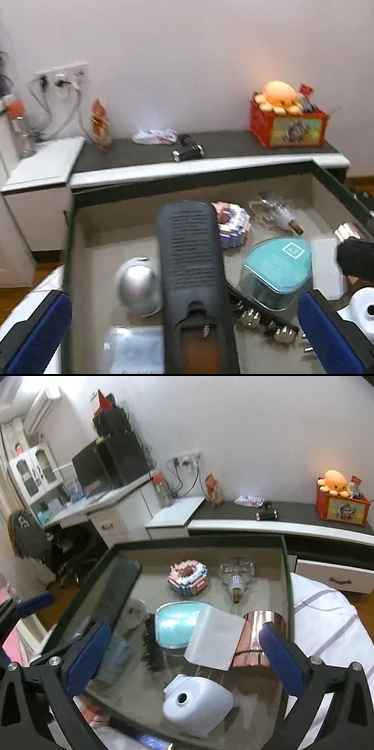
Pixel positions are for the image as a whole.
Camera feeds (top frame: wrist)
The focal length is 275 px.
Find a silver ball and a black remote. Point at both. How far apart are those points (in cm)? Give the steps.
Silver ball: pixel (140, 285), depth ≈ 18.9 cm
Black remote: pixel (196, 303), depth ≈ 15.6 cm
Offset in the image plane ≈ 3.8 cm
Depth offset = 18.9 - 15.6 = 3.3 cm
Total distance = √(offset in the image plane² + depth offset²) = √(3.8² + 3.3²) = 5.0 cm
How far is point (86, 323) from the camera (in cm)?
19.9
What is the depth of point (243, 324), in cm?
20.1
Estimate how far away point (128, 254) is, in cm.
26.9
